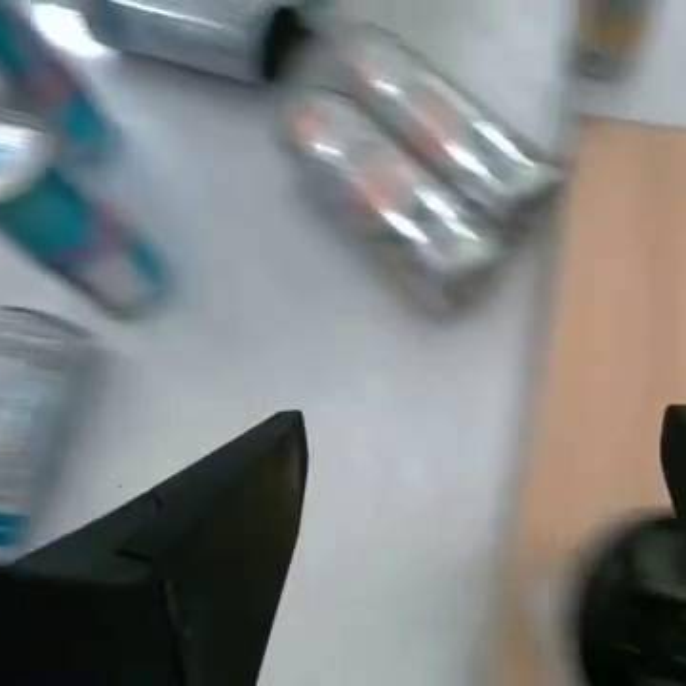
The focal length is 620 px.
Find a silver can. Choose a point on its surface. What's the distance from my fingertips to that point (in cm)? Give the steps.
Where the fingertips would meet: at (483, 446), depth ≈ 10.9 cm
Silver can: at (462, 141), depth ≈ 35.8 cm
Forward = object depth - fingertip depth = 35.8 - 10.9 = 24.9 cm
Right of the fingertips ≈ 1.2 cm
Down from the fingertips ≈ -13.4 cm
Total distance = √(forward² + right² + down²) = √(24.9² + 1.2² + (-13.4)²) = 28.3 cm
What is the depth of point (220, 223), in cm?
41.4
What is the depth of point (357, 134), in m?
0.363
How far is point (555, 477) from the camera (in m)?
0.297
